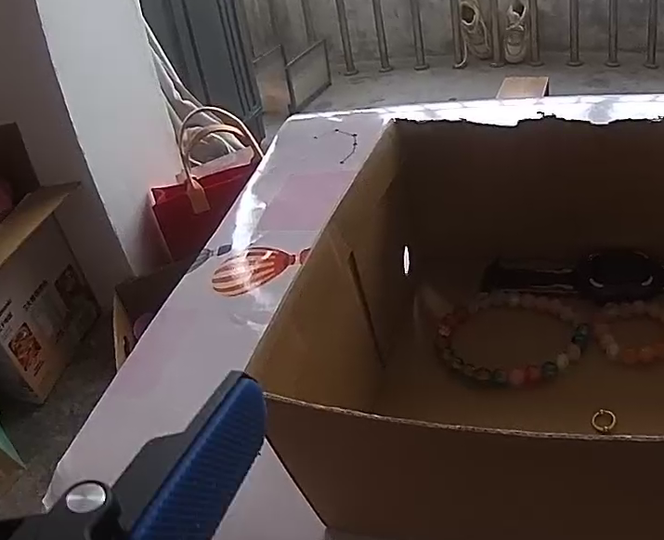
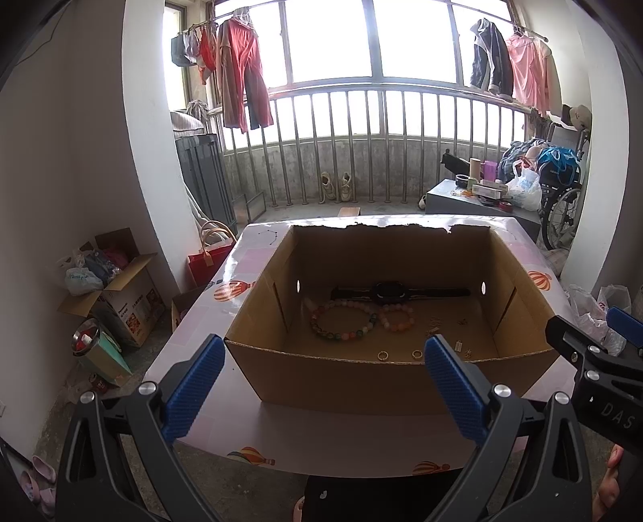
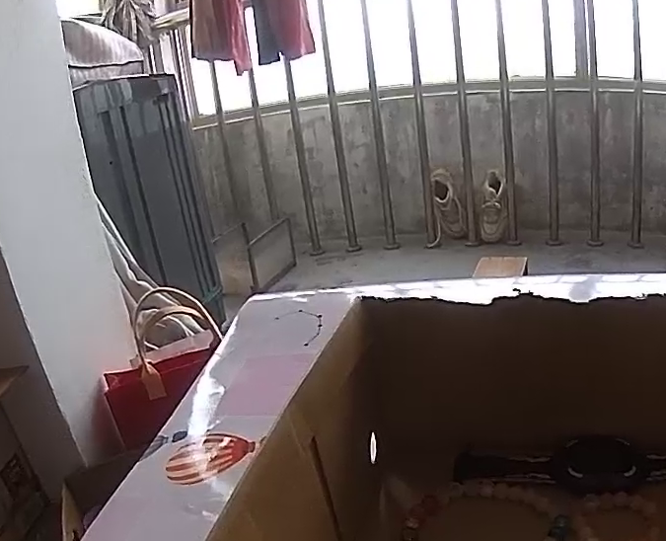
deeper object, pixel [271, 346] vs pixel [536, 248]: Pixel [536, 248]
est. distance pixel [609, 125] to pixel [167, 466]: 186 cm
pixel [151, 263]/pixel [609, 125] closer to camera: Pixel [151, 263]
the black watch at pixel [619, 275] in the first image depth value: 33 cm
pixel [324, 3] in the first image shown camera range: 206 cm
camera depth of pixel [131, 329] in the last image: 127 cm
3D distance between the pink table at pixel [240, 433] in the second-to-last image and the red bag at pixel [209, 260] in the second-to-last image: 97 cm
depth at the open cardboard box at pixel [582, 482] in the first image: 17 cm
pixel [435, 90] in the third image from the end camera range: 189 cm
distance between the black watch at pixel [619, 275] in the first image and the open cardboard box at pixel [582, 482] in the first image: 20 cm
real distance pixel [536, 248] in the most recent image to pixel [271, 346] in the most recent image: 160 cm
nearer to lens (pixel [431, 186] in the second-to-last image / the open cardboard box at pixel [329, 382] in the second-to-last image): The open cardboard box at pixel [329, 382] in the second-to-last image
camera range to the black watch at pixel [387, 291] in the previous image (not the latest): 36 cm
